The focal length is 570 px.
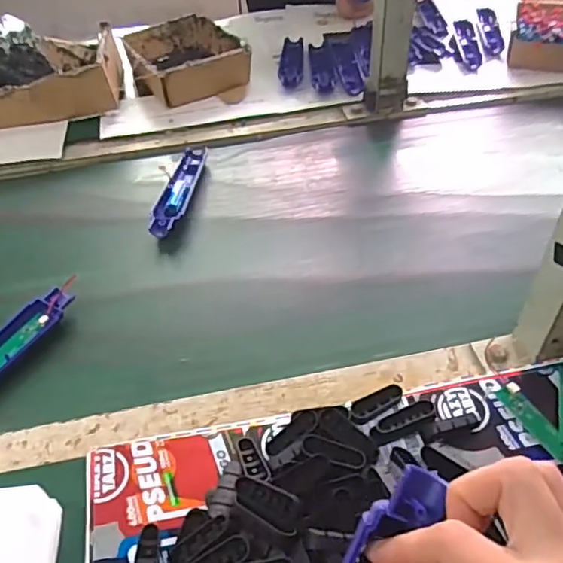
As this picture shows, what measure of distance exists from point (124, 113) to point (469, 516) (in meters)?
0.765

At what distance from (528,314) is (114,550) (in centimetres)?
38.3

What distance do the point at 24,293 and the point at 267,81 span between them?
1.598ft

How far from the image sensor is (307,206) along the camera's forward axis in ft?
2.268

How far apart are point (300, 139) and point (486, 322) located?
377mm

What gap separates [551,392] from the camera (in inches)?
18.63

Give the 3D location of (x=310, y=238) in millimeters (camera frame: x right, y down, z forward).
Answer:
(33, -49, 652)

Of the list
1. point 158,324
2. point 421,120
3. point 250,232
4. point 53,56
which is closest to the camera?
point 158,324

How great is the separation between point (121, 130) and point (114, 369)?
413mm

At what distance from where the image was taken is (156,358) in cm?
54.5

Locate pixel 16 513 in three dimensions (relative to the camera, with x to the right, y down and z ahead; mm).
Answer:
(-180, 157, 387)

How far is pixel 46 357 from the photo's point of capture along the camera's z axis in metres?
0.537

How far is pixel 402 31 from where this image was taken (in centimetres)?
74.2

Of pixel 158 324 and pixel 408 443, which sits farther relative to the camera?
pixel 158 324

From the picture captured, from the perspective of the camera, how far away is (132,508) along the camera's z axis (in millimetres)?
416

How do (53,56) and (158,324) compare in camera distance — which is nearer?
(158,324)

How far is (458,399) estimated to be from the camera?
474 mm

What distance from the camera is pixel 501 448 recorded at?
1.462 ft

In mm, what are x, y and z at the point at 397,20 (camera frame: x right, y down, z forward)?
(149, -337, 737)

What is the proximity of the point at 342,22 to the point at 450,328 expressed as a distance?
0.712m

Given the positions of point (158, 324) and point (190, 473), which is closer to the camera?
point (190, 473)

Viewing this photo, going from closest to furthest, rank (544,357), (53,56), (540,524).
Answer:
(540,524) < (544,357) < (53,56)

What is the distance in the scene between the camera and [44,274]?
64.6 cm
